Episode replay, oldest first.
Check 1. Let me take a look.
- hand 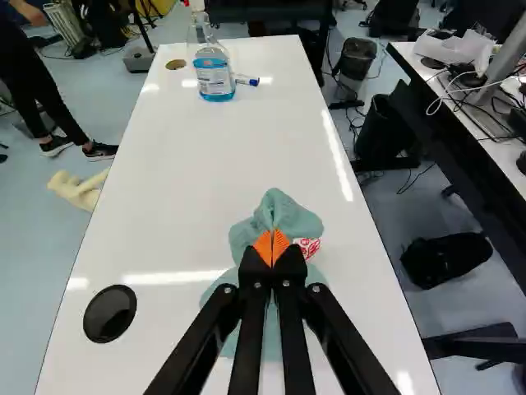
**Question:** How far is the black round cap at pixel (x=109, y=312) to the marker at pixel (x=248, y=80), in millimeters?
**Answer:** 725

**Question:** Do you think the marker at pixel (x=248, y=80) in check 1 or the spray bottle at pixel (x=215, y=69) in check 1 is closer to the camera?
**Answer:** spray bottle

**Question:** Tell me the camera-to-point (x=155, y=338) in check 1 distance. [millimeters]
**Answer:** 310

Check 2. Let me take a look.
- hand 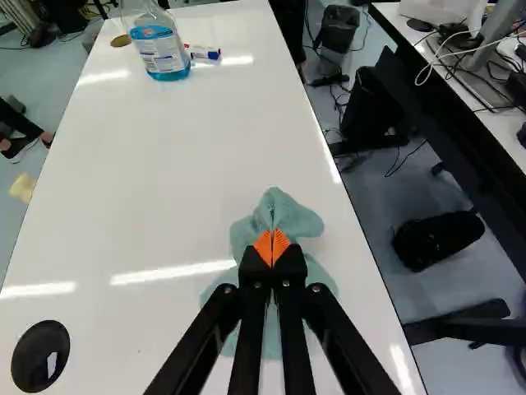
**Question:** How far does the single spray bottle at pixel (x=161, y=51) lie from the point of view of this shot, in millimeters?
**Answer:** 449

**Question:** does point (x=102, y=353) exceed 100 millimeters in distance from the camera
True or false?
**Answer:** True

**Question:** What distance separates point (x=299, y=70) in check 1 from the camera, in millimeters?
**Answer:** 710

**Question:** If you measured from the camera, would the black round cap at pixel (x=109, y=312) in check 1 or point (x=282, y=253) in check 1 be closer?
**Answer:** point (x=282, y=253) in check 1

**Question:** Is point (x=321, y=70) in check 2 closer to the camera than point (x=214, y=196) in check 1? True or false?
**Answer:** False

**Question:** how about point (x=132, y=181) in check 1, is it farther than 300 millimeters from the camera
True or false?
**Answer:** True

